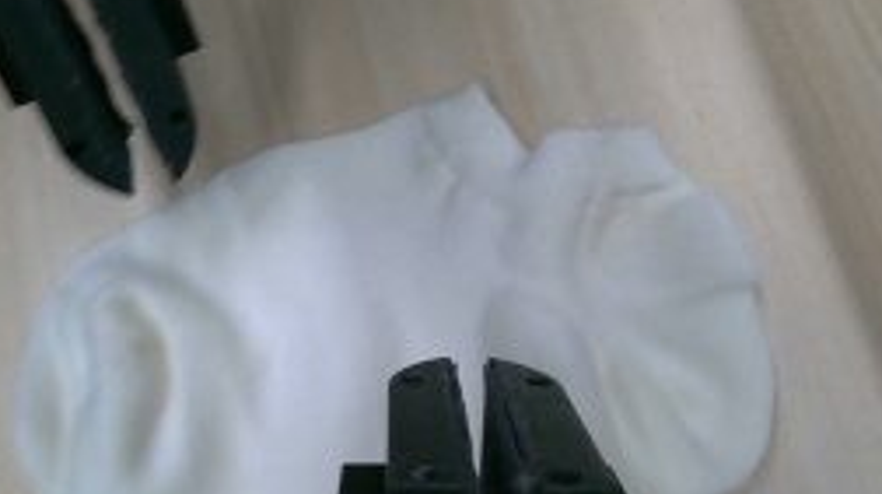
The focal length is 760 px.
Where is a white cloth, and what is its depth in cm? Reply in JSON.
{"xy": [400, 243], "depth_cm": 15.9}
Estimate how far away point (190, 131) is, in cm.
13.4
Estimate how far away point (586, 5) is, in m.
0.169
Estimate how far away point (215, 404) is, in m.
0.154
